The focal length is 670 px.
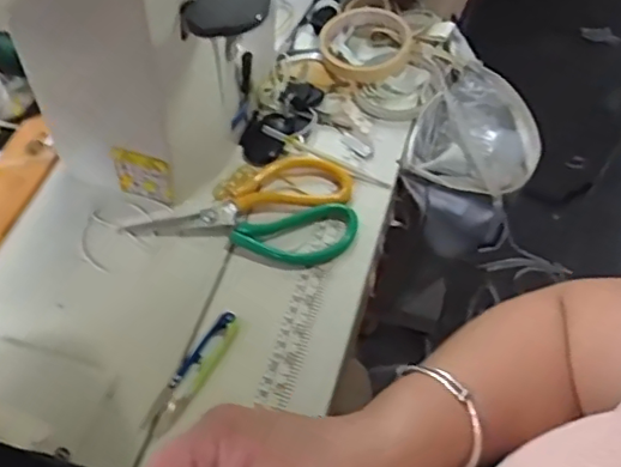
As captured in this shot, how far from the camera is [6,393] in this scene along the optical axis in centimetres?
46.6

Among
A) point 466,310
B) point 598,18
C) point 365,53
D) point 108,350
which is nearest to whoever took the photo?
point 108,350

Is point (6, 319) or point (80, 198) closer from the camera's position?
point (6, 319)

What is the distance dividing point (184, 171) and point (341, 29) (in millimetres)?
246

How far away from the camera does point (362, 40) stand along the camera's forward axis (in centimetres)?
68.2

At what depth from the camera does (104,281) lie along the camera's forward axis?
52.2cm

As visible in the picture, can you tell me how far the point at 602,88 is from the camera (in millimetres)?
1601

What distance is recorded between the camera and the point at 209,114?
1.777 ft

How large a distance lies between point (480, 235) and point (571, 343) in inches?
12.01

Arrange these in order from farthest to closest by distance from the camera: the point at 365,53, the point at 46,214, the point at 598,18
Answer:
the point at 598,18 > the point at 365,53 > the point at 46,214

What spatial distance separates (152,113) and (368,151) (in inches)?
7.70

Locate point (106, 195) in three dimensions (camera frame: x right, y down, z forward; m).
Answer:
(-0.175, -0.032, 0.566)

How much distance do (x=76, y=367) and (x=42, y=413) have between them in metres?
0.039

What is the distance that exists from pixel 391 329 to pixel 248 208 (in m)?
0.679

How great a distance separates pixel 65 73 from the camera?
1.586 feet

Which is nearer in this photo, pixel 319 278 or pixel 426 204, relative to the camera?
pixel 319 278

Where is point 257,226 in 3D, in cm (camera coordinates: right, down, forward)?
(-4.4, -0.5, 54.9)

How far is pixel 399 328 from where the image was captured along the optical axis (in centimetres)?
119.1

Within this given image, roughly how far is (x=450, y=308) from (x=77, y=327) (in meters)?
0.933

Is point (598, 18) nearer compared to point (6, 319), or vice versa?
point (6, 319)

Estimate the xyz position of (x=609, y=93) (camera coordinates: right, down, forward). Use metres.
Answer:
(0.716, -0.334, 1.597)

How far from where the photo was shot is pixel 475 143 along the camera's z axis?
608mm

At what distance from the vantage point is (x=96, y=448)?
1.497 ft
